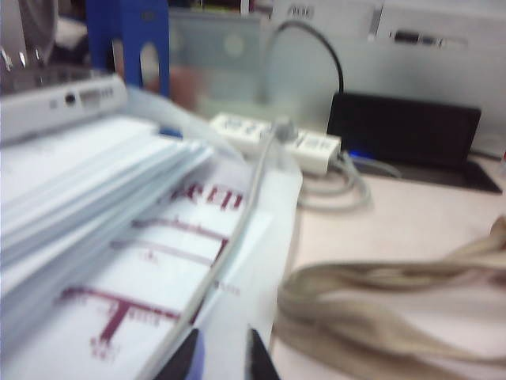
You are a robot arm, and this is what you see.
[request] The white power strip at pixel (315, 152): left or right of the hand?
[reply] right
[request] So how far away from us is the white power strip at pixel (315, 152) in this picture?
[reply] 47.0 centimetres
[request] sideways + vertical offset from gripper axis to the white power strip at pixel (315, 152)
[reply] right by 7.9 centimetres, down by 10.4 centimetres
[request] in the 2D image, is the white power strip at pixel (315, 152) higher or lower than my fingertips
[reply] higher
